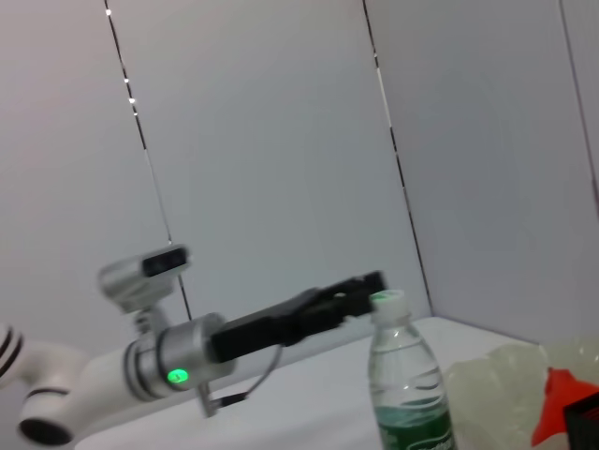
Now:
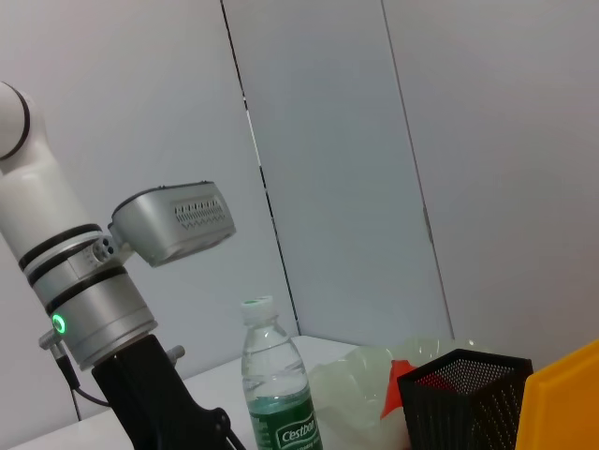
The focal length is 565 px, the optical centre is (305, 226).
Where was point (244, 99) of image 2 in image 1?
[375, 56]
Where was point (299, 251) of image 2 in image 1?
[432, 224]
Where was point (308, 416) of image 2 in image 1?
[445, 433]
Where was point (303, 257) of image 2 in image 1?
[438, 231]
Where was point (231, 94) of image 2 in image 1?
[360, 51]
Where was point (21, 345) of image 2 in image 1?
hidden
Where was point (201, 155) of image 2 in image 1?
[327, 120]
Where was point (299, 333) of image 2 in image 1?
[432, 313]
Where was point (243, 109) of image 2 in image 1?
[373, 67]
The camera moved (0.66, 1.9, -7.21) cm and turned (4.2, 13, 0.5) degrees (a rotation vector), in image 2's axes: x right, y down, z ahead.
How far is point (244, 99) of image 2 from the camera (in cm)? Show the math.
Match in image 1: (375, 56)
Lens distortion: small
Corrected for the turn = (375, 56) rotated by (-4.2, -13, -0.5) degrees = (245, 101)
Parallax in y = 101 − 99 = 2 px, too small to triangulate
Estimated depth ≈ 104.8 cm
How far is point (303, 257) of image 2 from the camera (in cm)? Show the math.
Match in image 1: (438, 231)
Lens distortion: small
Corrected for the turn = (438, 231) rotated by (-4.2, -13, -0.5) degrees = (308, 271)
Parallax in y = 271 − 257 = 14 px
Pixels from centre = 271 − 226 = 45 px
Depth = (focal length × move down − pixels from centre × move ahead) / parallax = (565 × 1.9 − 45 × (-7.21)) / 14 = (1073.5 − (-324.45)) / 14 = 1397.95 / 14 = 99.9 cm
